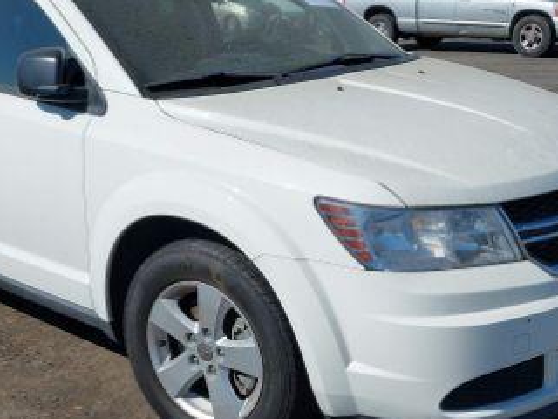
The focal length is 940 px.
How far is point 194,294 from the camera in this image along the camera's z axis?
3198 millimetres

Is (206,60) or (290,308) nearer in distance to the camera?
(290,308)

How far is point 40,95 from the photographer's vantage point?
3.37 metres

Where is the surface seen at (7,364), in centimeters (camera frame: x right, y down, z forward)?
(-116, 66, 400)

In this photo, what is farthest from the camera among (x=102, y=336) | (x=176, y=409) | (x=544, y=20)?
(x=544, y=20)

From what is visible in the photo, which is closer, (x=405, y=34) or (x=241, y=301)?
(x=241, y=301)

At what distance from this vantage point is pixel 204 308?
10.2 feet

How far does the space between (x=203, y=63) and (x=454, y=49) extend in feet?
56.2

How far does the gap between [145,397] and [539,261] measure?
150cm

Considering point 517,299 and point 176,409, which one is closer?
point 517,299

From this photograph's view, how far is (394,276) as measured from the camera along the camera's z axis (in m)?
2.71

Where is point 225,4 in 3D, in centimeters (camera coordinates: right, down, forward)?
(-23, -87, 400)

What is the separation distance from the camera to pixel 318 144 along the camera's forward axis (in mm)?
2984

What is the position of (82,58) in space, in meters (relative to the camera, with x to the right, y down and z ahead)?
(-0.73, -0.56, 3.44)

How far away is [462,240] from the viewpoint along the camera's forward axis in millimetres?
2784

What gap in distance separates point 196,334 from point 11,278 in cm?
109

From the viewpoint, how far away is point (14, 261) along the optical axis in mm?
3804

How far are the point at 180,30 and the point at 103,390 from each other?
4.81 feet

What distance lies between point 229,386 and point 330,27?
6.16 feet

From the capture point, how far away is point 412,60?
14.3 ft

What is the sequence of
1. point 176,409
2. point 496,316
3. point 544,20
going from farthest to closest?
1. point 544,20
2. point 176,409
3. point 496,316

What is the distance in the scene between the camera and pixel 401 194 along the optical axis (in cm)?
275

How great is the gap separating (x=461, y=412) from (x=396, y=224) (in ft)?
1.93
